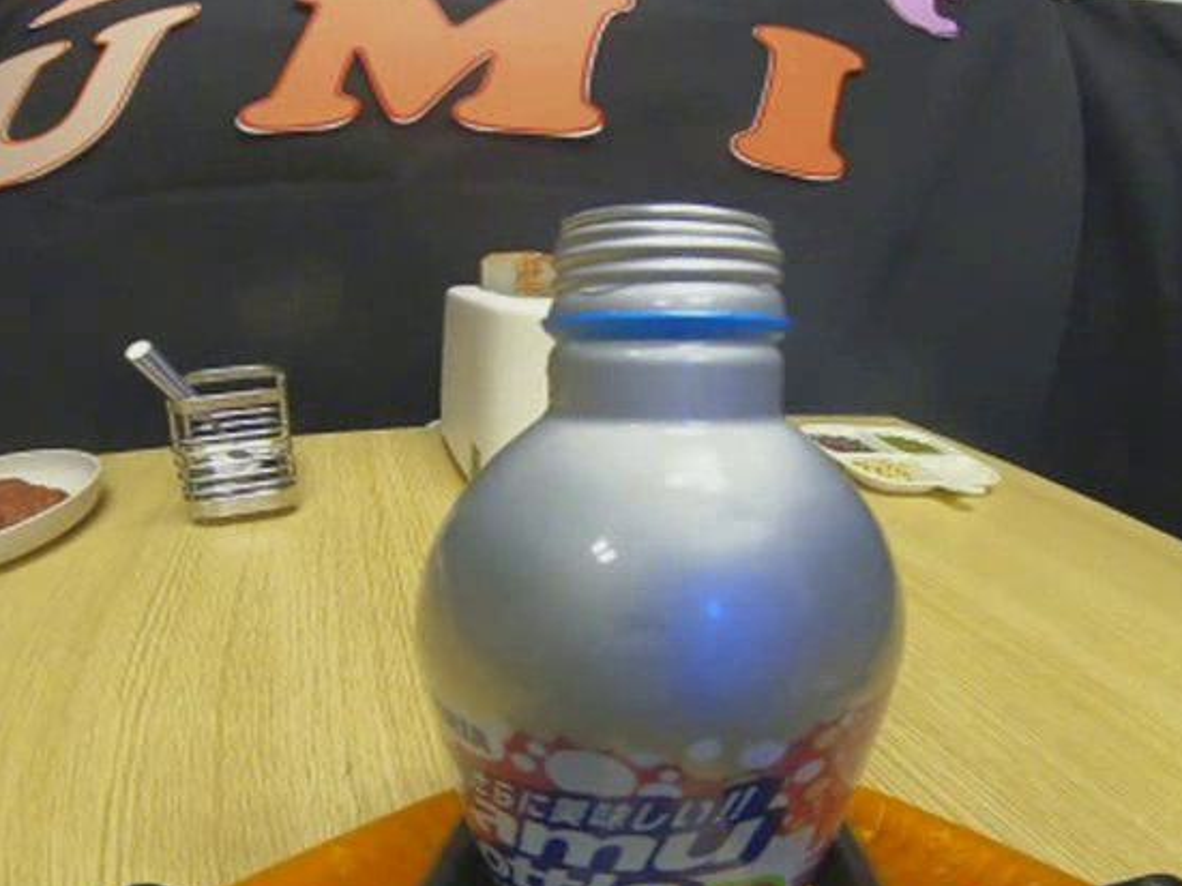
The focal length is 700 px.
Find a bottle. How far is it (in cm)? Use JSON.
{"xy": [657, 625], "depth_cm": 7.4}
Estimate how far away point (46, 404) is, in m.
0.447
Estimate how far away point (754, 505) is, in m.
0.078
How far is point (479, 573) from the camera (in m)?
0.081
